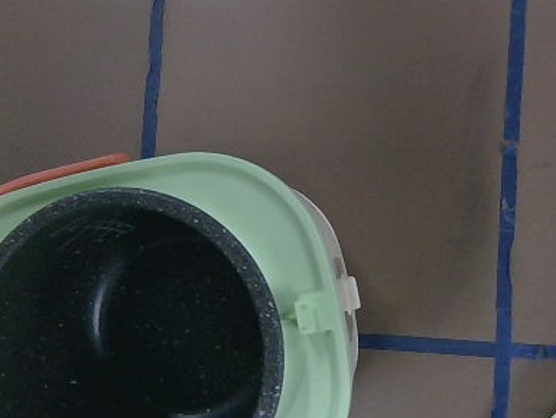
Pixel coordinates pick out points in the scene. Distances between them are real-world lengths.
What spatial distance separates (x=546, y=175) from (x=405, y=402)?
0.175 metres

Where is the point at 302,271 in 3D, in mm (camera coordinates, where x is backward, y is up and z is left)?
(-268, -25, -10)

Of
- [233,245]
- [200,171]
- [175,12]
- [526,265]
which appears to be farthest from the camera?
[175,12]

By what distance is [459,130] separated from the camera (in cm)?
43.1

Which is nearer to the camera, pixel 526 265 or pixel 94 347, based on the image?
pixel 94 347

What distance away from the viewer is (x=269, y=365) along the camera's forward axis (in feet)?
0.861

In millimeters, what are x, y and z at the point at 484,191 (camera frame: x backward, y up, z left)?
(-427, 11, -135)

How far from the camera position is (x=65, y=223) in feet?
0.983

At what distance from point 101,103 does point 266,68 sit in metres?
0.119

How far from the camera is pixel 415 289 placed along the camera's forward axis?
43.4 centimetres

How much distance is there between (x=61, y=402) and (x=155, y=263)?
0.300 feet

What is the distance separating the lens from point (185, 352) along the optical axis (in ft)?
1.307

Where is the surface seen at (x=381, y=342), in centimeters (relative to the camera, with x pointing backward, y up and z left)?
(-43.7, -8.8, -6.9)

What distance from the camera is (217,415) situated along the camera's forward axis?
0.378 meters

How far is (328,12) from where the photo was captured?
450 mm

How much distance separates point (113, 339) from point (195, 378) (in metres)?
0.052

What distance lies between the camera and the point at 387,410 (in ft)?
1.429

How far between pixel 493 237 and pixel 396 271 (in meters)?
0.067

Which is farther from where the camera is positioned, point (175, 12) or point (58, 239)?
point (175, 12)

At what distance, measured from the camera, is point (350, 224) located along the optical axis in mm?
444

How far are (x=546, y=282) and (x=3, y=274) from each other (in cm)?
31.6

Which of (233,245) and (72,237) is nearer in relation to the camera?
(233,245)

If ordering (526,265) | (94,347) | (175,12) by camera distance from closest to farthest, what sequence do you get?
(94,347) → (526,265) → (175,12)
